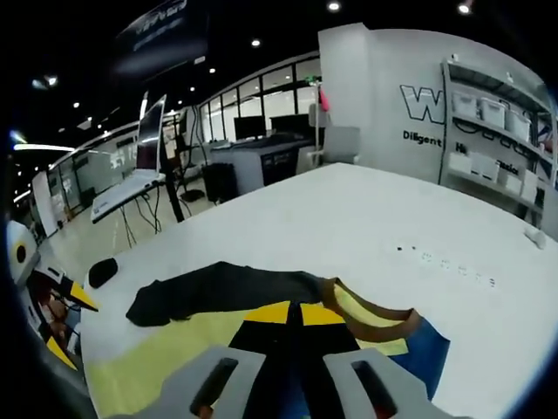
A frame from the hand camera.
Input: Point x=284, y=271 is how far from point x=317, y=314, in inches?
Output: about 7.8 in
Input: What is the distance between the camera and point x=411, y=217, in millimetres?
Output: about 399 mm
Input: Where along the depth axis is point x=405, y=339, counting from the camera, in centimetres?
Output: about 14.5 cm
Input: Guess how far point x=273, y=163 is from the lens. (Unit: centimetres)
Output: about 208.4 cm
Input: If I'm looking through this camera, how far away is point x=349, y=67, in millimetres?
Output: about 1714 mm
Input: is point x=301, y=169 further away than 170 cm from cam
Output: yes
